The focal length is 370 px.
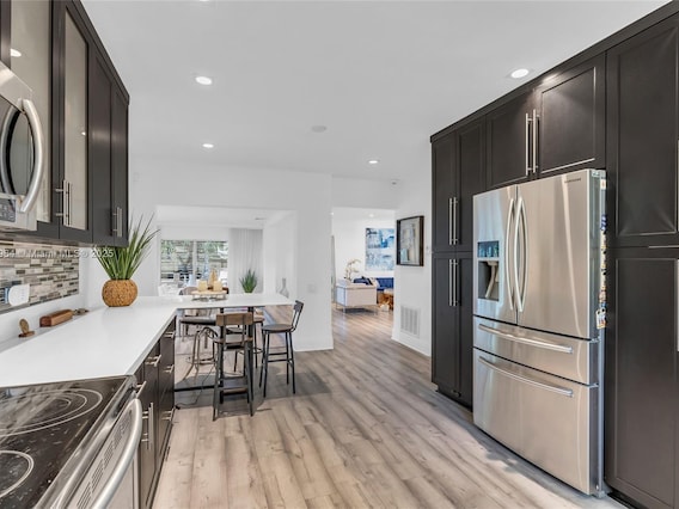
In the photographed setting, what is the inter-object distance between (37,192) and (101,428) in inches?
28.9

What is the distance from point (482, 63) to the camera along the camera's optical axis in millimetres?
2451

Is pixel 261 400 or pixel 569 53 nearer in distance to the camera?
pixel 569 53

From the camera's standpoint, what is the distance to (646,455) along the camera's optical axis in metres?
1.97

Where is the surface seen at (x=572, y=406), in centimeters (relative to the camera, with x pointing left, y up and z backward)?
(-139, -91, -219)

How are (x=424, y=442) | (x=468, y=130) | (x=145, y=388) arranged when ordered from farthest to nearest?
1. (x=468, y=130)
2. (x=424, y=442)
3. (x=145, y=388)

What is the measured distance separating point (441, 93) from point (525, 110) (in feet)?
2.08

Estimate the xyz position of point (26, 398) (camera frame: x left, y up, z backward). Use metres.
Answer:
(1.03, -0.47, -1.23)

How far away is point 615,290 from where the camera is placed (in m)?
2.14

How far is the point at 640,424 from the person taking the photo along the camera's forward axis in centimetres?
200

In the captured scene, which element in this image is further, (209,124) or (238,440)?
(209,124)

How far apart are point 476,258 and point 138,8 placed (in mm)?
2753

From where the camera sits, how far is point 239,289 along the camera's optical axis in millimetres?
11970

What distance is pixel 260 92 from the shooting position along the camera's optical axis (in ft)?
9.58

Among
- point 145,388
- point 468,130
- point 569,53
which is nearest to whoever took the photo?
point 145,388

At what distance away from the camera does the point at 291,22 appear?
6.67 feet

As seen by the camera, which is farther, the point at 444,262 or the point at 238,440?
the point at 444,262

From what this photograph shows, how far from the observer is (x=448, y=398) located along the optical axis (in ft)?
12.0

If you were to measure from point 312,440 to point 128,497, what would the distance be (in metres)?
1.61

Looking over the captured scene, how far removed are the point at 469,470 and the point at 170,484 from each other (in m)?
1.92

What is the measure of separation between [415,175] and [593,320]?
13.2 feet

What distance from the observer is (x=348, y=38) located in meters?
2.18

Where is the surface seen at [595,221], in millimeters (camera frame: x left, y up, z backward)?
(-1488, 191, -2130)
